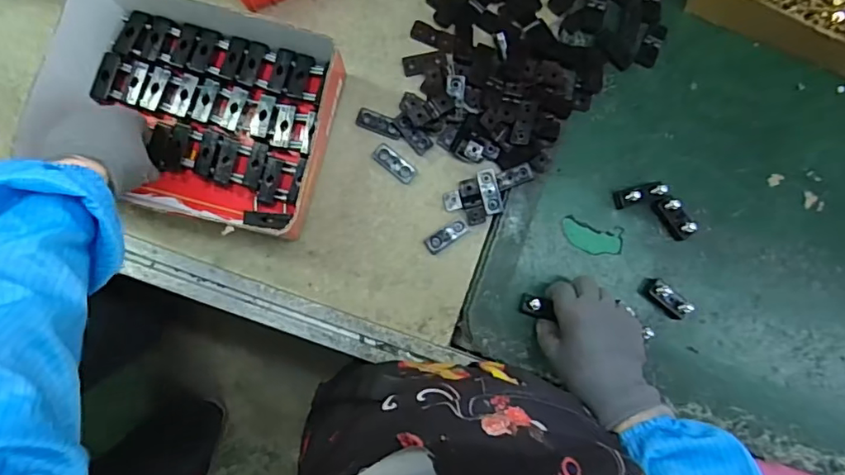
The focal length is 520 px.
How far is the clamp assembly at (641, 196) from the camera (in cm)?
56.9
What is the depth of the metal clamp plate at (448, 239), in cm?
57.4
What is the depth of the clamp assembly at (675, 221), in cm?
57.2
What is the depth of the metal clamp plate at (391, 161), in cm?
57.4
